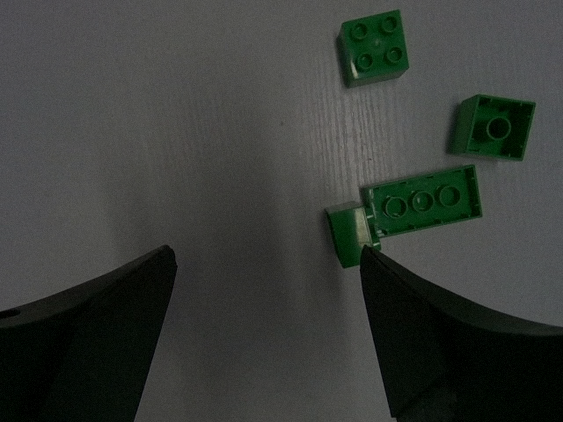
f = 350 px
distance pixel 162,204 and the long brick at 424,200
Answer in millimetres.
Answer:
163mm
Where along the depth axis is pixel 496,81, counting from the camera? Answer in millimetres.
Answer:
202mm
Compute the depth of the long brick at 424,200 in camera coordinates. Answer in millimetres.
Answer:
206mm
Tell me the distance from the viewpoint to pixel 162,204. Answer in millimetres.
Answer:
221mm
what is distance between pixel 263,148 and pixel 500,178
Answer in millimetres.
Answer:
147mm
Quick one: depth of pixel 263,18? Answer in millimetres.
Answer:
204mm
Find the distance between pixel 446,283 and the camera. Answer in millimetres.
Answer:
219mm
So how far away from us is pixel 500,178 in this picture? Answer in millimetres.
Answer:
209mm
